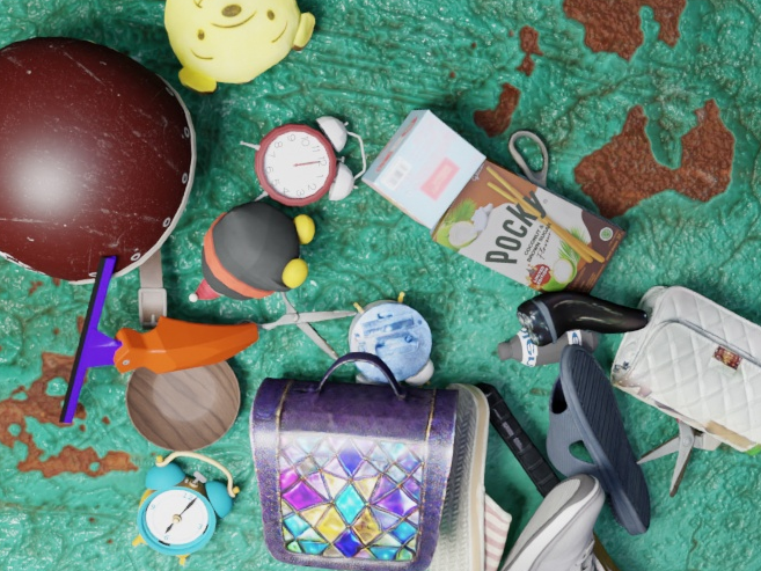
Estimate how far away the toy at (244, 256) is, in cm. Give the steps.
Opposite edges: (204, 237), (312, 236)
Real span across the view ≈ 11.1 cm
Span in the image = √((312 − 204)² + (237 − 236)²) = 108 px
Focal length ≈ 1060 px
Distance = focal length × real span / span in the image = 1060 × 11.1 / 108 = 108.9 cm
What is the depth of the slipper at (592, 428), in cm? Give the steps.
Opposite edges: (567, 345), (636, 534)
Real span across the view ≈ 22.8 cm
Span in the image = √((636 − 567)² + (534 − 345)²) = 201 px
Distance = focal length × real span / span in the image = 1060 × 22.8 / 201 = 120.2 cm
